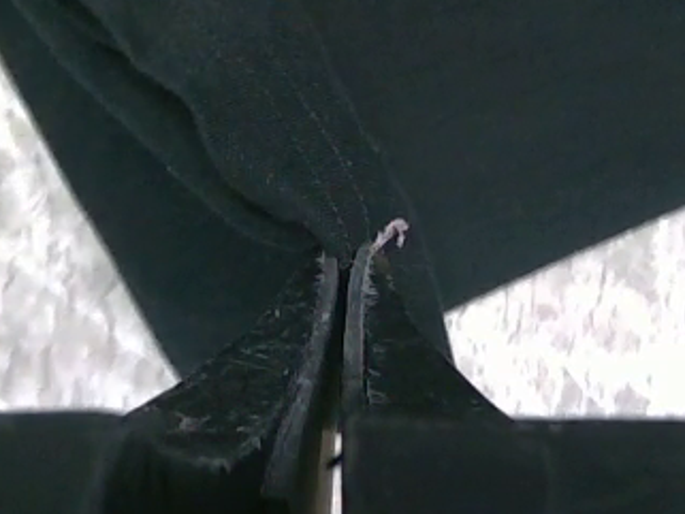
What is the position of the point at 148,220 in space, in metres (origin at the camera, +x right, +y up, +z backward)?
(-0.054, 0.011, -0.237)

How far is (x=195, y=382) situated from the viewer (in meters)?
0.09

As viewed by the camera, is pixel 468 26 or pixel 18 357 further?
pixel 18 357

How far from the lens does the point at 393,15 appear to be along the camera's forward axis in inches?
9.15

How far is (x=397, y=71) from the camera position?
236mm

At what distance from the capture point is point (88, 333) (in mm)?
254

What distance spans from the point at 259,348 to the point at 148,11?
115mm

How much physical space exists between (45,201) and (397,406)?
18.8cm

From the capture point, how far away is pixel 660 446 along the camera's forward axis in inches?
1.33

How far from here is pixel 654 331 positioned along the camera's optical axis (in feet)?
0.87

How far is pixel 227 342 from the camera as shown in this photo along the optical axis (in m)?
0.25

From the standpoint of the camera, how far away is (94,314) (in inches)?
9.96

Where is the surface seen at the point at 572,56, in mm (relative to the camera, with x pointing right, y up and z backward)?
(67, 58, -237)

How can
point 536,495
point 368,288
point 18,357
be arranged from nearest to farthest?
point 536,495 < point 368,288 < point 18,357

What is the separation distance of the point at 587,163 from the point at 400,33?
0.222ft

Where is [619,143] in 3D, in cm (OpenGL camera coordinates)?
(8.2, 3.4, -24.4)

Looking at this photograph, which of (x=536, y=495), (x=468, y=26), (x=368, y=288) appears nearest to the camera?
(x=536, y=495)

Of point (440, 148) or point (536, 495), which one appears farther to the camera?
point (440, 148)

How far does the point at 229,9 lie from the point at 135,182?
0.200 feet

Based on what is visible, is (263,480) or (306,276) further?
(306,276)

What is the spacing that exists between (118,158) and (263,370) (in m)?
0.15

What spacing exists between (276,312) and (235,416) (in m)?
0.04

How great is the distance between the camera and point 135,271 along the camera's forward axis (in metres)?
0.24
